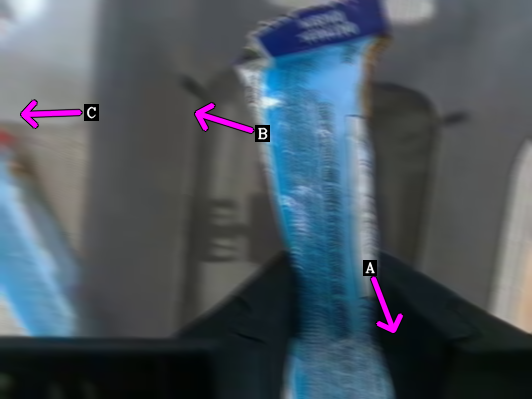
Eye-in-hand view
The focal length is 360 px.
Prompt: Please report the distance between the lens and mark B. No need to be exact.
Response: 18 cm

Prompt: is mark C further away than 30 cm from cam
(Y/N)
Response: N

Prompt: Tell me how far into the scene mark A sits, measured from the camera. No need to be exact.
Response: 8 cm

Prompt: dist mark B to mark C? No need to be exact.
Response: 9 cm

